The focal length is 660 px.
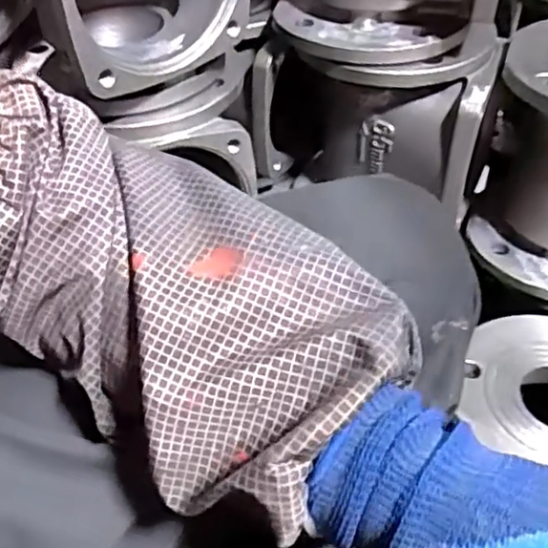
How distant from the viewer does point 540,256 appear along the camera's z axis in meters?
0.642

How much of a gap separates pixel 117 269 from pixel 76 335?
3.2 cm

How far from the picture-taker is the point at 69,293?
252 mm

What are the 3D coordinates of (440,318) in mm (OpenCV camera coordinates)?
(73, 19, 301)

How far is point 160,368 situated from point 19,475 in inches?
3.83

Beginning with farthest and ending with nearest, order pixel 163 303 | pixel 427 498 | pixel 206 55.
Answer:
1. pixel 206 55
2. pixel 163 303
3. pixel 427 498

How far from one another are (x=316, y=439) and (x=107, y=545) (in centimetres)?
13.2

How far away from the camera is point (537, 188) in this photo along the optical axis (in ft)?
1.994

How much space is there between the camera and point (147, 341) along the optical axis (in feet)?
0.761

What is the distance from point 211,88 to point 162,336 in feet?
1.135

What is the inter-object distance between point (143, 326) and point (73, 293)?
0.037 metres

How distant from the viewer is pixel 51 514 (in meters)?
0.279

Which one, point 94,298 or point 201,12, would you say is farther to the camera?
point 201,12

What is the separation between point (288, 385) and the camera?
0.732 ft

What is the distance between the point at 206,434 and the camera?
0.229 meters

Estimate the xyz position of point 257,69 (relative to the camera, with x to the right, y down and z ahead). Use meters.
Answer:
(-0.017, -0.194, 0.620)

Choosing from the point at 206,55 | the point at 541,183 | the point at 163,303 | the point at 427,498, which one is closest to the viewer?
the point at 427,498

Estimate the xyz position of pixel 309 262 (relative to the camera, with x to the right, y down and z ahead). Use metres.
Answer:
(0.013, -0.005, 0.243)

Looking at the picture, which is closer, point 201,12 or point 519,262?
point 201,12

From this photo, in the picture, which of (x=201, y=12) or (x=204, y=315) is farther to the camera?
(x=201, y=12)

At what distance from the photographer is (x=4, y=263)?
0.248 meters

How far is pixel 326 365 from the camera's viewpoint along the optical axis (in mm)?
220

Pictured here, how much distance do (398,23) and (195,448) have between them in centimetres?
44.3
